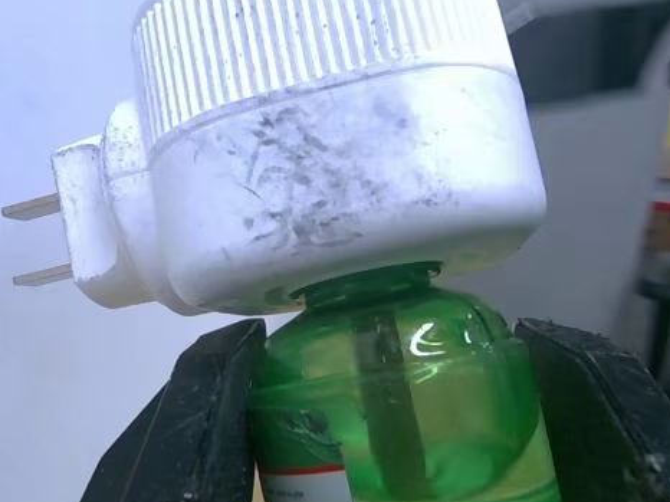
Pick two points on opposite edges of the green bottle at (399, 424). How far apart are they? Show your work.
Physical span ≈ 4.0 cm
Edges: (255, 457), (539, 394)
Apparent span = √((539 − 255)² + (457 − 394)²) = 291 px
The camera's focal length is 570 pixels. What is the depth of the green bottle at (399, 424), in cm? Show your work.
Depth = focal length × physical span ÷ apparent span = 570 × 4.0 ÷ 291 = 7.8 cm
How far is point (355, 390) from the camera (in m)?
0.071
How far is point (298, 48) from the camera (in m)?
0.067
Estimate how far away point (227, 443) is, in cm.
6.9
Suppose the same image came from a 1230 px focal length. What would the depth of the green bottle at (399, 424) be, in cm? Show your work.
Depth = focal length × physical span ÷ apparent span = 1230 × 4.0 ÷ 291 = 16.9 cm
